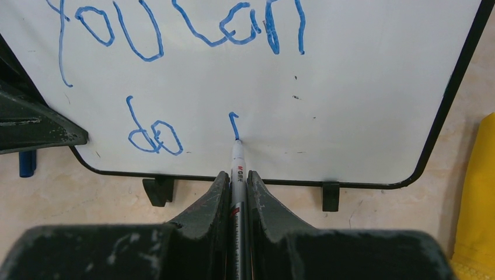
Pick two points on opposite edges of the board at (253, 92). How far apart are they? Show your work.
Actual size ≈ 28.9 cm
Edge pixels: (39, 92), (455, 92)
Apparent size = 455 - 39 = 416 px
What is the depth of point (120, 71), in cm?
17.3
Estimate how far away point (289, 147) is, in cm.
18.7
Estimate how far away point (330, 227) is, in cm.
22.1
